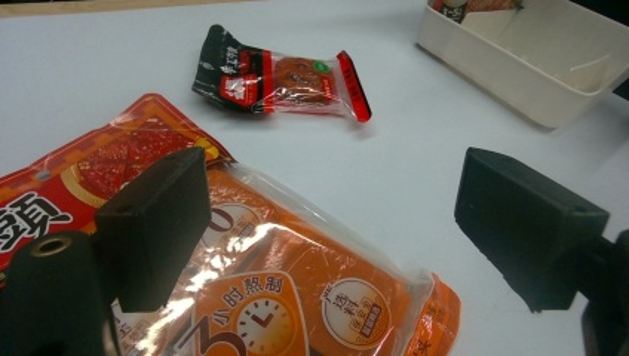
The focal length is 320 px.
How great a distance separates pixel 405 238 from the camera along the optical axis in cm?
22.4

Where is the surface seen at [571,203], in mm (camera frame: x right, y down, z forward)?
(56, 6, 69)

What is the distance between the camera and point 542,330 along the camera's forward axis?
0.656 feet

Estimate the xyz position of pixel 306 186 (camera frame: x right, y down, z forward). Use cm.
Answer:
(-0.6, 0.6, 23.7)

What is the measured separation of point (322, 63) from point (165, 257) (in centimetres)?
28.4

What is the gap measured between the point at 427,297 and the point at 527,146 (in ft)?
0.783

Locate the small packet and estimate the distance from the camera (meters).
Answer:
[284,76], 0.293 meters

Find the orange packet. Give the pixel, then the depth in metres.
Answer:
(297, 297), 0.160 metres

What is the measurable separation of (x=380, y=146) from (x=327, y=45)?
18.0 centimetres

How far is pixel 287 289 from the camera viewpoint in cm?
16.1

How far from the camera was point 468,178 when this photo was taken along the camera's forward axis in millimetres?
93

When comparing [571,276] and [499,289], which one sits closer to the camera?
[571,276]

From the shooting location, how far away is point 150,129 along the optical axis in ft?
0.755

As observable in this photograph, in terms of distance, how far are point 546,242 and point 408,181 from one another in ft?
0.637

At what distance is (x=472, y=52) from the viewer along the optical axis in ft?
1.236

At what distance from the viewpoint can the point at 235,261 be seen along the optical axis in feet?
0.544

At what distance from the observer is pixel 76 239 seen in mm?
65

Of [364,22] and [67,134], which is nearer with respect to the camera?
[67,134]

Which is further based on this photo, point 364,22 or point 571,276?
point 364,22
